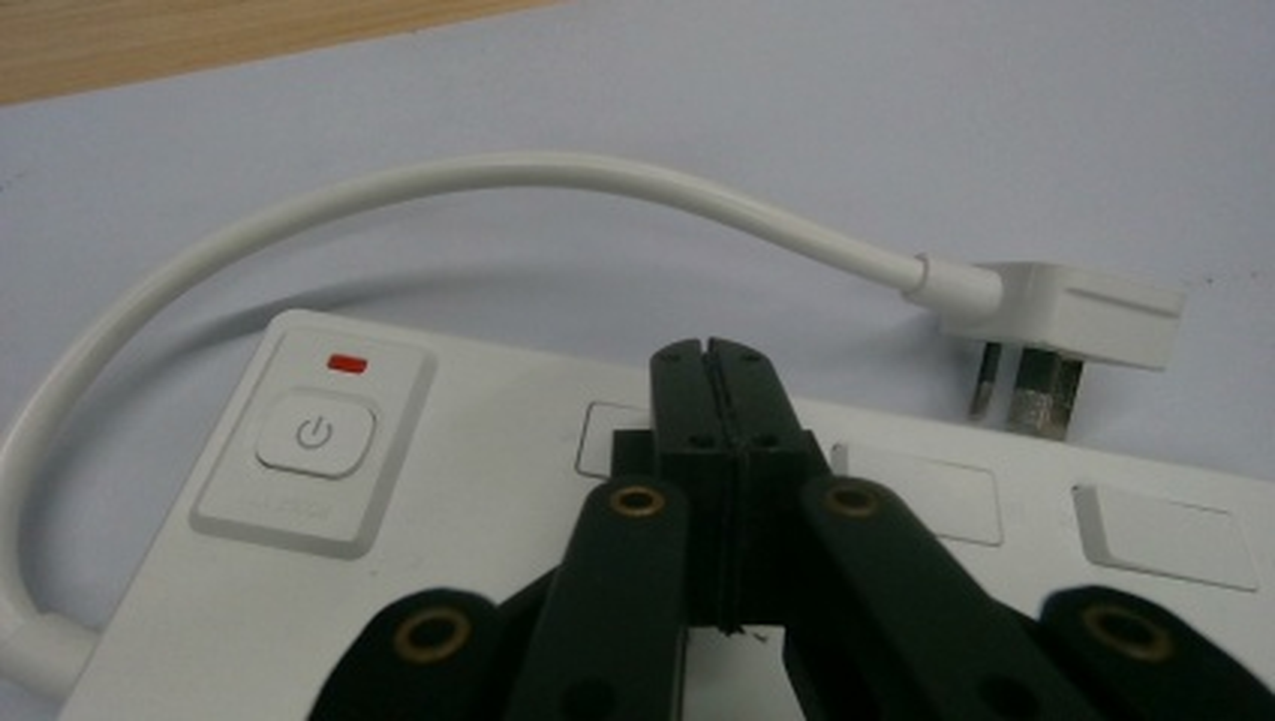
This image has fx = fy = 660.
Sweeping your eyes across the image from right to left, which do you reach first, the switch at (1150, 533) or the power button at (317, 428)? the switch
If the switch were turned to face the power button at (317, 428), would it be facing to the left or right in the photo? left
